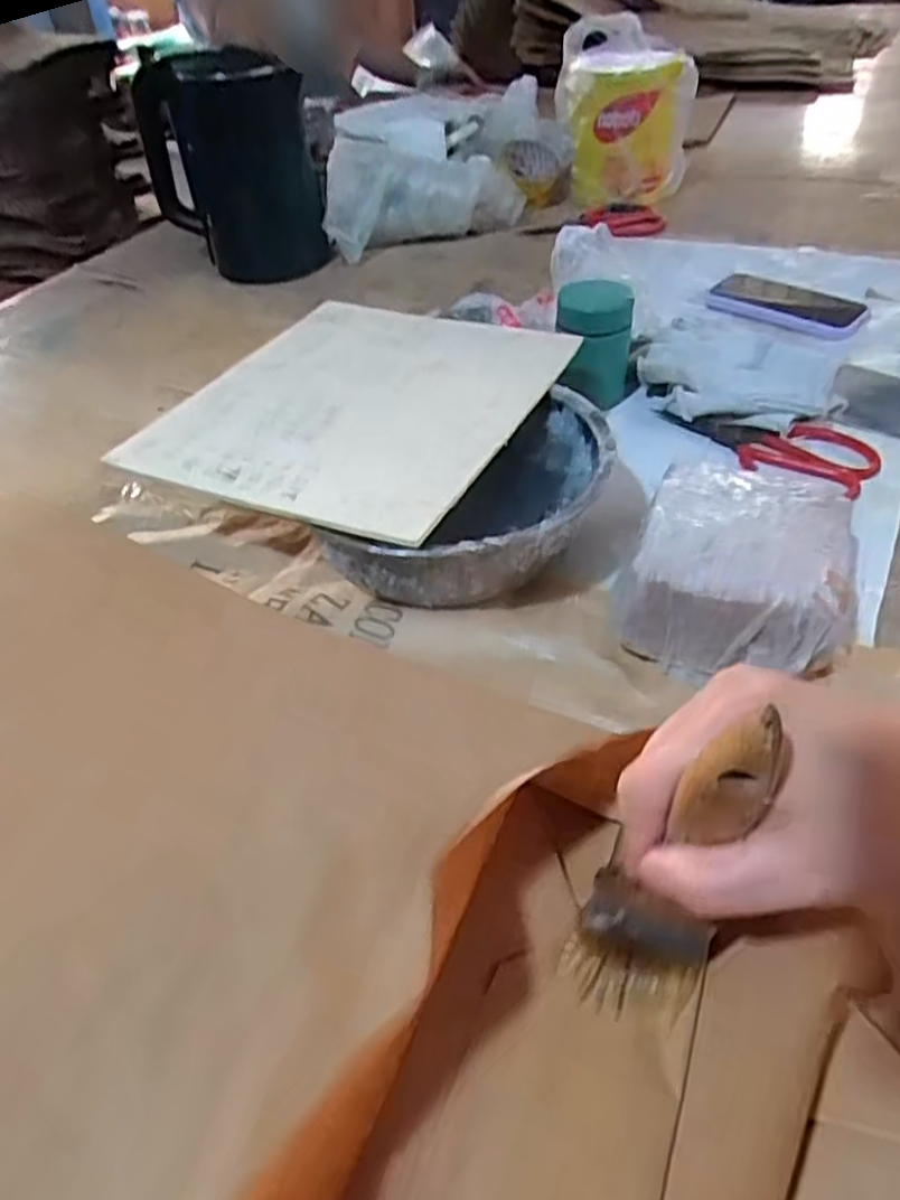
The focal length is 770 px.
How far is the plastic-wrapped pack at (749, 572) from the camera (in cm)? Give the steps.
Edge pixels: (617, 575), (856, 574)
Physical span ≈ 14.3 cm
Span in the image = sqrt((856 - 617)^2 + (575 - 574)^2) = 239 px
Depth = focal length * physical span / span in the image = 770 * 14.3 / 239 = 46.1 cm
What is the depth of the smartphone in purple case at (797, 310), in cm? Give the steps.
Edge pixels: (711, 287), (861, 325)
Physical span ≈ 15.9 cm
Span in the image = sqrt((861 - 711)^2 + (325 - 287)^2) = 155 px
Depth = focal length * physical span / span in the image = 770 * 15.9 / 155 = 79.0 cm
